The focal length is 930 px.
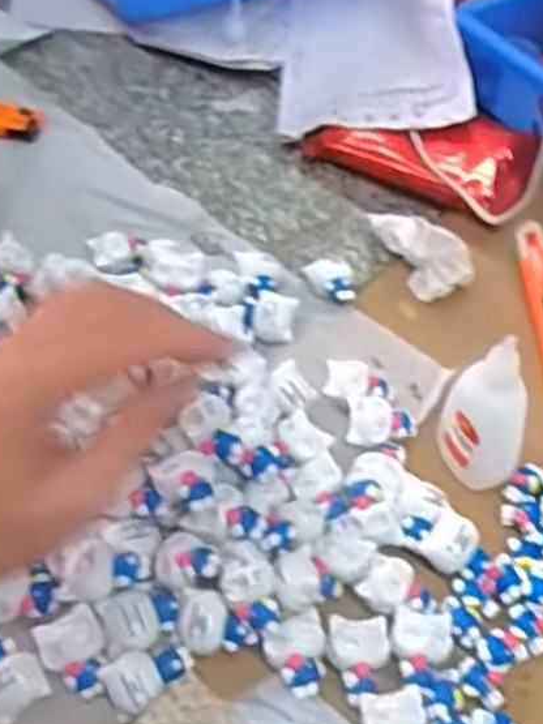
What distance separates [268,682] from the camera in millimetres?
379

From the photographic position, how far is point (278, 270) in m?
0.529

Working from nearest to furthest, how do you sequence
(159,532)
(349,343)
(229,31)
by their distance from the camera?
(159,532) → (349,343) → (229,31)

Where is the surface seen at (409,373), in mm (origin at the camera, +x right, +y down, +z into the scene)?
(74, 6, 488)

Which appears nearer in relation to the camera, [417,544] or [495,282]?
[417,544]

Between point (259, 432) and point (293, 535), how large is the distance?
0.049 m

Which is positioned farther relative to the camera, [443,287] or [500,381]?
[443,287]

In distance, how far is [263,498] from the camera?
41.4 cm

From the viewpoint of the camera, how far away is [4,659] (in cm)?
38.1

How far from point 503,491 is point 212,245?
233mm

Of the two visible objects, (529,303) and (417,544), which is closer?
(417,544)

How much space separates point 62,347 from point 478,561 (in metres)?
0.210

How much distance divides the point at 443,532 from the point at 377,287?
0.551 ft

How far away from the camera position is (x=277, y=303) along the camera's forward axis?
501mm

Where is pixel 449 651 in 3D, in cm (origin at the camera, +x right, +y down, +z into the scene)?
(7.5, 12.2, 38.1)

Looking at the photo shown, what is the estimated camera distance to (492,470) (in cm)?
43.5

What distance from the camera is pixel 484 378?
406mm

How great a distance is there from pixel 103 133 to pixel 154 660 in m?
0.366

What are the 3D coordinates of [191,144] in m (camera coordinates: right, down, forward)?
(-0.050, -0.142, 0.618)

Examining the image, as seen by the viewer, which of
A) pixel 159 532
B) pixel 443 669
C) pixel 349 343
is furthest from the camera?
pixel 349 343

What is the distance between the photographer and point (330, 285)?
0.519m

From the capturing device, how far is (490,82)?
1.989ft

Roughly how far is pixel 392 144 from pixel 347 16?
0.143m
